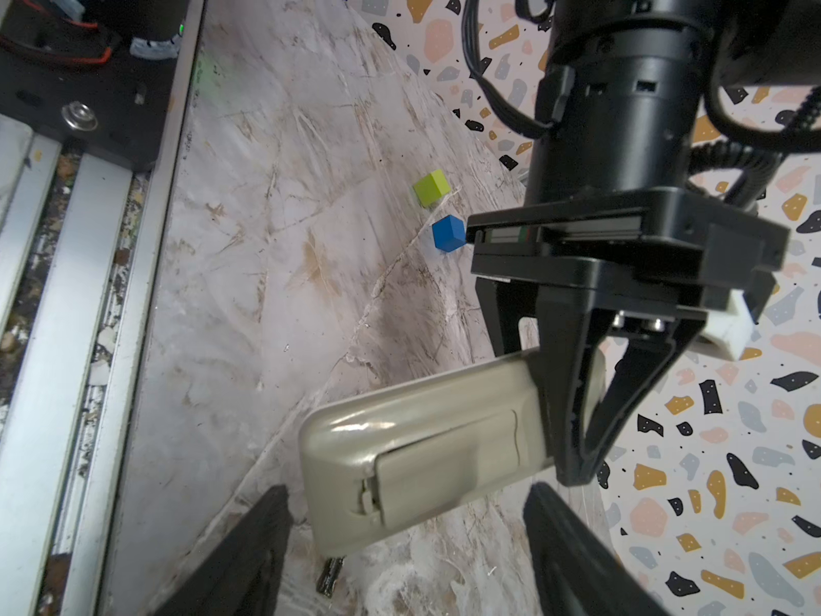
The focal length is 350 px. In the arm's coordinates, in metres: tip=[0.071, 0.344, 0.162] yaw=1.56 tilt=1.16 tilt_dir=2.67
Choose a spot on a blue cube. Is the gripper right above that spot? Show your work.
Blue cube: at (446, 229)
Where the gripper would land: (348, 502)
Gap right in the picture ≈ 0.197 m
Gap up in the picture ≈ 0.276 m
Picture right, in the arm's axes = (cos(yaw), sin(yaw)) = (cos(1.56), sin(1.56)) = (0.011, 1.000)
Picture up, in the arm's axes = (-sin(yaw), cos(yaw)) = (-1.000, 0.011)
Move = gap right × picture right + gap up × picture up = 0.197 × (0.011, 1.000) + 0.276 × (-1.000, 0.011) = (-0.274, 0.200) m
New position = tip + move = (0.071, 0.344) + (-0.274, 0.200) = (-0.203, 0.544) m
Length of the move = √((-0.274)² + 0.200²) = 0.339 m
Lined up (within 0.02 m)? 0.339 ≥ 0.02, so no
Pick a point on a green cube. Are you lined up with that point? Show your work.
Green cube: at (433, 187)
Where the gripper would land: (348, 502)
Gap right in the picture ≈ 0.168 m
Gap up in the picture ≈ 0.318 m
Picture right, in the arm's axes = (cos(yaw), sin(yaw)) = (cos(1.56), sin(1.56)) = (0.011, 1.000)
Picture up, in the arm's axes = (-sin(yaw), cos(yaw)) = (-1.000, 0.011)
Move = gap right × picture right + gap up × picture up = 0.168 × (0.011, 1.000) + 0.318 × (-1.000, 0.011) = (-0.316, 0.171) m
New position = tip + move = (0.071, 0.344) + (-0.316, 0.171) = (-0.245, 0.515) m
Length of the move = √((-0.316)² + 0.171²) = 0.359 m
Lined up (within 0.02 m)? 0.359 ≥ 0.02, so no
